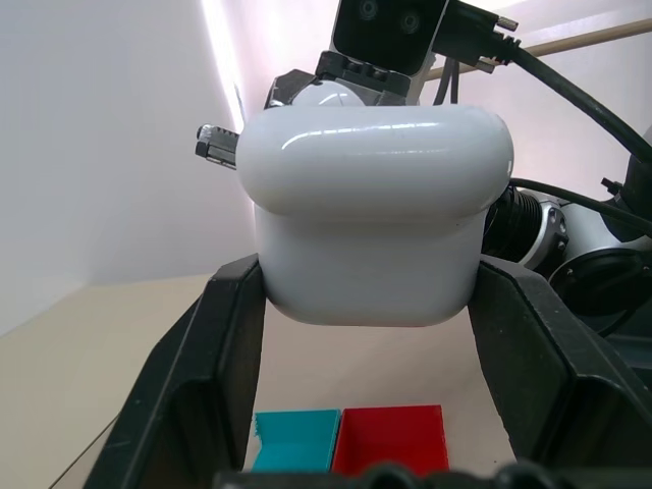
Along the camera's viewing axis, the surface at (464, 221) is 0.079 m out.
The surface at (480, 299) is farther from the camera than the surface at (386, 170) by 0.020 m.
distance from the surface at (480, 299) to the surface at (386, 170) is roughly 0.040 m
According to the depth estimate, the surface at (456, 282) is 0.087 m from the camera.
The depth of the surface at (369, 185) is 0.070 m.
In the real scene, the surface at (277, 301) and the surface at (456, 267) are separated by 0.041 m, point to point.
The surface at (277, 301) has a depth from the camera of 0.094 m.
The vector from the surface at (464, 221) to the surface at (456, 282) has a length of 0.015 m.
